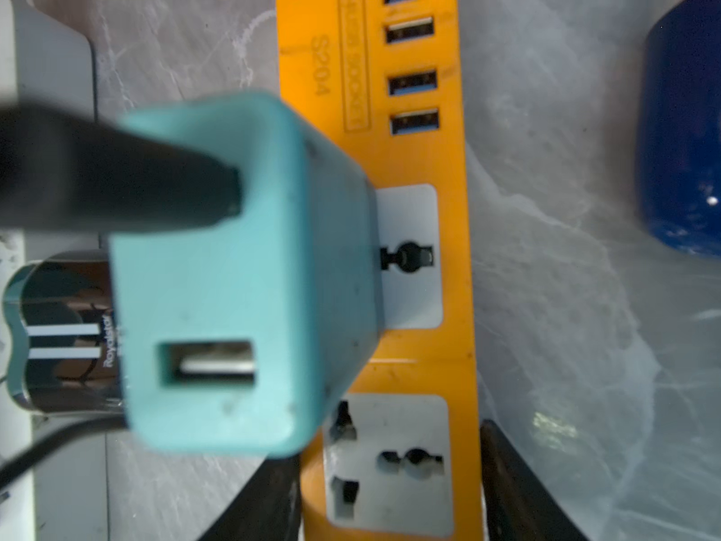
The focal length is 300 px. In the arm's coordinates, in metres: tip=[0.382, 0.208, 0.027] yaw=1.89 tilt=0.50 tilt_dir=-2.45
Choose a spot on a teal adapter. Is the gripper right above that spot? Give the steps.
Teal adapter: pixel (219, 281)
Going straight down, the gripper lands at: (395, 437)
Offset right in the image ≈ -0.008 m
Offset up in the image ≈ 0.049 m
Image right, in the arm's axes = (cos(yaw), sin(yaw)) = (cos(1.89), sin(1.89)) = (-0.314, 0.949)
Image up, in the arm's axes = (-sin(yaw), cos(yaw)) = (-0.949, -0.314)
Move = offset right × image right + offset up × image up = -0.008 × (-0.314, 0.949) + 0.049 × (-0.949, -0.314) = (-0.044, -0.023) m
New position = tip + move = (0.382, 0.208) + (-0.044, -0.023) = (0.338, 0.185) m
Length of the move = √((-0.044)² + (-0.023)²) = 0.050 m
Lined up (within 0.02 m)? 0.050 ≥ 0.02, so no
